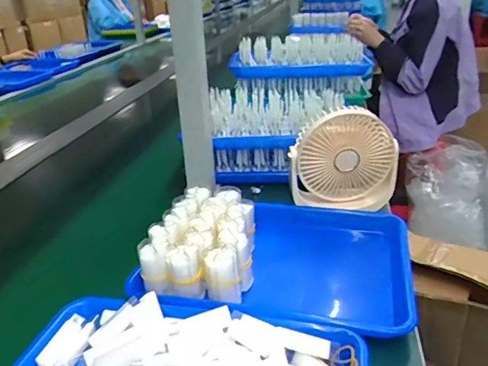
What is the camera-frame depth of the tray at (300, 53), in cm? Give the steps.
Edges: (228, 66), (372, 62)
Physical size across the line of sight ≈ 33.7 cm
Apparent size = √((372 − 228)² + (66 − 62)²) = 144 px
Focal length ≈ 450 px
Distance from the camera = focal length × physical size ÷ apparent size = 450 × 33.7 ÷ 144 = 105.3 cm
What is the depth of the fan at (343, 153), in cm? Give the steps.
Edges: (288, 156), (398, 156)
Physical size across the line of sight ≈ 16.9 cm
Apparent size = 398 − 288 = 110 px
Distance from the camera = focal length × physical size ÷ apparent size = 450 × 16.9 ÷ 110 = 69.1 cm
